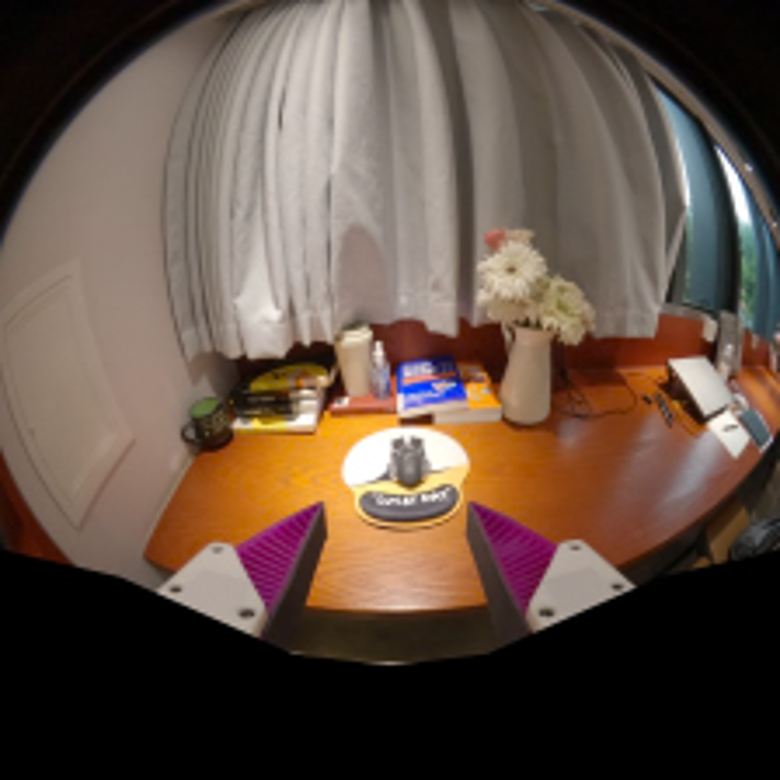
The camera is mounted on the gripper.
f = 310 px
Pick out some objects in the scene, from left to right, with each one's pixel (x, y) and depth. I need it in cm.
1. dark green mug: [207, 426], 58.4 cm
2. mouse pad: [381, 499], 46.8 cm
3. clear spray bottle: [381, 367], 66.6 cm
4. black computer mouse: [409, 464], 50.7 cm
5. blue book: [433, 384], 68.7 cm
6. white flower: [503, 311], 51.0 cm
7. white flower: [510, 276], 45.1 cm
8. white flower vase: [524, 395], 59.7 cm
9. white flower: [565, 311], 45.8 cm
10. black cable: [576, 391], 70.9 cm

